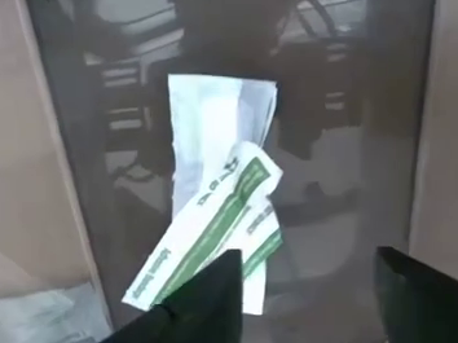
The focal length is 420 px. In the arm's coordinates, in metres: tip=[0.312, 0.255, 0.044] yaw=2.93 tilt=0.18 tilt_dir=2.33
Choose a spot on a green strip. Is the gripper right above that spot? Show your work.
Green strip: pixel (254, 176)
Where the gripper would land: (278, 189)
Gap right in the image ≈ -0.010 m
Gap up in the image ≈ 0.014 m
Image right, in the arm's axes = (cos(yaw), sin(yaw)) = (cos(2.93), sin(2.93)) = (-0.978, 0.210)
Image up, in the arm's axes = (-sin(yaw), cos(yaw)) = (-0.210, -0.978)
Move = gap right × image right + gap up × image up = -0.010 × (-0.978, 0.210) + 0.014 × (-0.210, -0.978) = (0.007, -0.016) m
New position = tip + move = (0.312, 0.255) + (0.007, -0.016) = (0.319, 0.239) m
Length of the move = √(0.007² + (-0.016)²) = 0.017 m
Lined up (within 0.02 m)? 0.017 < 0.02, so yes
